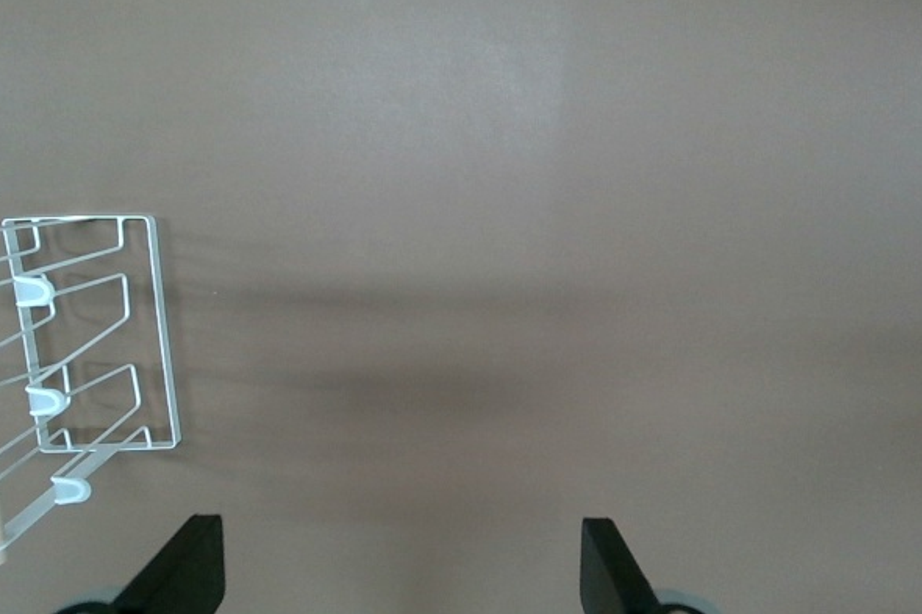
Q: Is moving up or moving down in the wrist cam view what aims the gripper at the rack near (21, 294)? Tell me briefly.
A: Needs to go up.
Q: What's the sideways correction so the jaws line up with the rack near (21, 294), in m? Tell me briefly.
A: 0.283 metres to the left.
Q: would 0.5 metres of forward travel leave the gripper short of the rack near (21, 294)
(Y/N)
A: N
